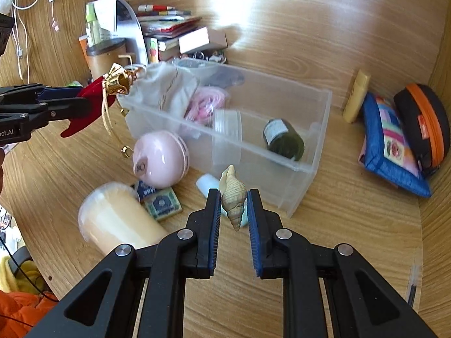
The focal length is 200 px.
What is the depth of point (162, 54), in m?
0.354
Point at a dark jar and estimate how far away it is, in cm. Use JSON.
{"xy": [283, 140], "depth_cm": 21.1}
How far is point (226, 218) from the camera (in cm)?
19.7
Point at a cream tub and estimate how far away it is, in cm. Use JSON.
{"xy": [117, 220], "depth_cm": 12.8}
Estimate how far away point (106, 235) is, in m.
0.119
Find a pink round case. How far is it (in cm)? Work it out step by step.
Pixel: (160, 158)
Opposite edges: (159, 130), (162, 188)
Size in the image = sqrt((162 - 159)^2 + (188 - 130)^2) = 58 px
Real size ≈ 5.9 cm
Depth = focal length * real size / size in the image = 200 * 5.9 / 58 = 20.3 cm
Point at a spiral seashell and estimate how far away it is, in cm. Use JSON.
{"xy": [233, 192], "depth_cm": 11.6}
